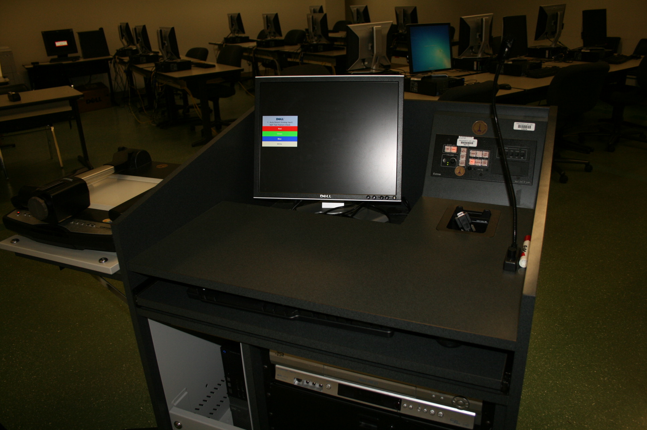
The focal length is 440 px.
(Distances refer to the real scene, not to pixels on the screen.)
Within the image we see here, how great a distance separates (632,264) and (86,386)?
2717 millimetres

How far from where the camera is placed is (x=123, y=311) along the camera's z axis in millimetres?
2205

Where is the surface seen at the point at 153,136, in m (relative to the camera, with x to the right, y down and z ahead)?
(-1.98, -0.92, 5.16)

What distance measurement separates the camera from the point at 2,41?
6434 millimetres

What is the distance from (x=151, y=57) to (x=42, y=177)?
2.29 m

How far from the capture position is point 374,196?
1281 mm

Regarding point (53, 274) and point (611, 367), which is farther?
point (53, 274)

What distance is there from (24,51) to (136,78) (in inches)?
63.4

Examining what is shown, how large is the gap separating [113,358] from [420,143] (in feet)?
5.11

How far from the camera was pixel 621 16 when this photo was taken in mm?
5562

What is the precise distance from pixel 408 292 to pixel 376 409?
1.18 feet

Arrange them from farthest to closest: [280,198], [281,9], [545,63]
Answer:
[281,9]
[545,63]
[280,198]

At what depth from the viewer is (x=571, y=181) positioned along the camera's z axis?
354cm

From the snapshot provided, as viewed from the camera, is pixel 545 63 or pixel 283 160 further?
pixel 545 63

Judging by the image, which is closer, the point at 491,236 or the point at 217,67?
the point at 491,236

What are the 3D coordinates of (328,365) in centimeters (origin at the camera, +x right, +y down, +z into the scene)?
(1, 36, 106)

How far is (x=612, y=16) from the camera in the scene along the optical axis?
18.6ft

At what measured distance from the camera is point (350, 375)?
1.04 m

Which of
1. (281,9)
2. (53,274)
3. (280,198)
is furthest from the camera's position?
(281,9)

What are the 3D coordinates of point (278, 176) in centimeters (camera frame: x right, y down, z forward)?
(-14, -12, 134)

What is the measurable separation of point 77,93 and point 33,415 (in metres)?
3.18

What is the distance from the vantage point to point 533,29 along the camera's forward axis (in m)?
6.59

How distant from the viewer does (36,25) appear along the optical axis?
6.69 m
